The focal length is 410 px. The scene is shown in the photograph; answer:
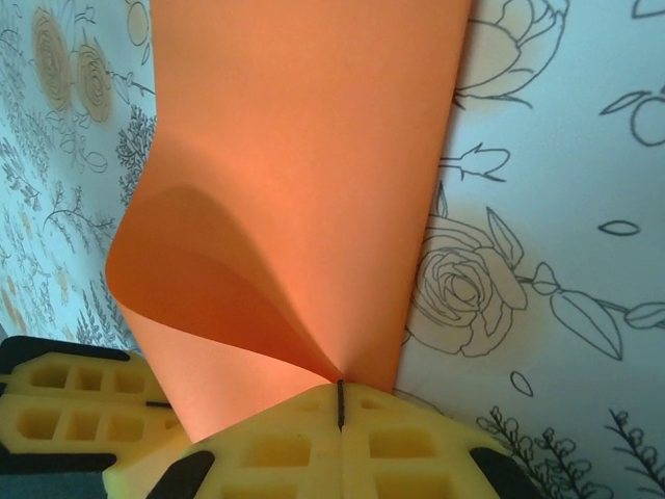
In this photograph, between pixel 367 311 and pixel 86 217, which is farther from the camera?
pixel 86 217

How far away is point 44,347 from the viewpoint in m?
0.138

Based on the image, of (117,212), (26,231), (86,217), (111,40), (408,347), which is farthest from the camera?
(26,231)

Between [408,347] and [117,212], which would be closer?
[408,347]

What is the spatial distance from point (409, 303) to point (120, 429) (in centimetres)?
10.7

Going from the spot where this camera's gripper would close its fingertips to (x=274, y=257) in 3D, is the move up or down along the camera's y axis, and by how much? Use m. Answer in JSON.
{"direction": "up", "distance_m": 0.034}

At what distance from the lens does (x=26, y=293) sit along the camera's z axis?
0.325 metres

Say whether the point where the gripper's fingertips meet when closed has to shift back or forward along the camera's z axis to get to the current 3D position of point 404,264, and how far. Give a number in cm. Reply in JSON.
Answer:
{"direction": "back", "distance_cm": 1.7}

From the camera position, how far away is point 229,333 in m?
0.112

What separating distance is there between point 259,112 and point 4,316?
494mm

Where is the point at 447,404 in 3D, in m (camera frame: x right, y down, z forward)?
(0.022, 0.031, 0.079)

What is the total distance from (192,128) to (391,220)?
62 mm

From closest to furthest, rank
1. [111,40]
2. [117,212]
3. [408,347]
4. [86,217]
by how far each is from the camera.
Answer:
[408,347]
[111,40]
[117,212]
[86,217]

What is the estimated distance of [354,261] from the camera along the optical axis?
0.268 feet

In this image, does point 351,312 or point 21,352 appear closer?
point 351,312

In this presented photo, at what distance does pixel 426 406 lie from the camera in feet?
0.271

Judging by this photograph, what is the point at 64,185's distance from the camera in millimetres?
195

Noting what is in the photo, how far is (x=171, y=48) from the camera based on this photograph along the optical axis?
103 mm

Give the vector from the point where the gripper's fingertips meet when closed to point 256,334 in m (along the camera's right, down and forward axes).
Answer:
(-0.022, -0.013, 0.014)

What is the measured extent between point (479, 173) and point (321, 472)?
0.051 metres

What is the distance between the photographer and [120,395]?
0.444ft

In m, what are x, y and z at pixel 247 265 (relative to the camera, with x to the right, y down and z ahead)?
(-0.023, 0.004, 0.105)

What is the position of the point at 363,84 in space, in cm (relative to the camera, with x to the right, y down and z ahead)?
(0.5, -2.9, 7.0)

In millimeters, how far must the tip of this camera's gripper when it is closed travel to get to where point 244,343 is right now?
32

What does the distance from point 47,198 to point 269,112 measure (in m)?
0.196

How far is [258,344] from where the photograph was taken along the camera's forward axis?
0.106 m

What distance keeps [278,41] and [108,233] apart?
0.131 m
